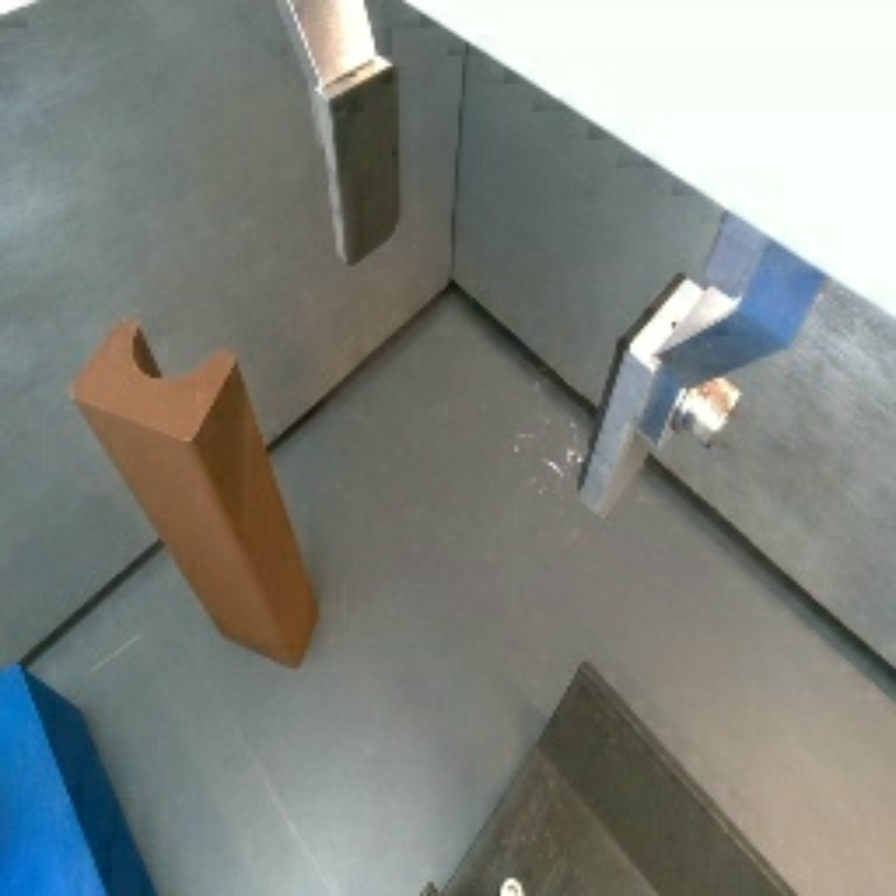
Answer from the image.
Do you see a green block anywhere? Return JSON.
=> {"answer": false}
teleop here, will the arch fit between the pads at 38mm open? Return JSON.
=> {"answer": false}
